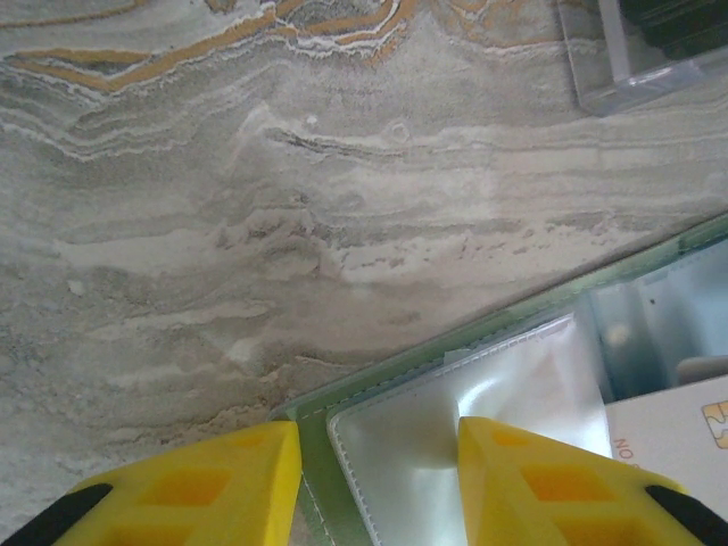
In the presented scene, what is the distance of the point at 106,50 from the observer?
76 millimetres

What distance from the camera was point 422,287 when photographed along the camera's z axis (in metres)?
0.095

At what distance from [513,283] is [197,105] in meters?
0.073

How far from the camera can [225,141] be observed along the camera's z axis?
8.2cm

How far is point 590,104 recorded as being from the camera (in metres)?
0.095

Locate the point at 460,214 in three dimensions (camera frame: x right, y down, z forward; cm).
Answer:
(1.9, -1.2, 9.3)

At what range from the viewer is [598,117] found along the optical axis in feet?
0.315

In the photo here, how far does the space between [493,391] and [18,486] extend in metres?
0.096

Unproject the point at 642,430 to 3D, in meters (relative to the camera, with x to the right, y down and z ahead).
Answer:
(0.061, 0.035, 0.099)

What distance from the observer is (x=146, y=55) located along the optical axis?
0.254 feet

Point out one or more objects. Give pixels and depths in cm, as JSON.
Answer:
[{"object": "marble table", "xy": [229, 171], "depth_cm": 8.3}]

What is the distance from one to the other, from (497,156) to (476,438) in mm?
56

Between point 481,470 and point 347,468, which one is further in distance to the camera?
point 347,468

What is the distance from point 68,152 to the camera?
3.05 inches

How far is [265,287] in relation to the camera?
0.088 m
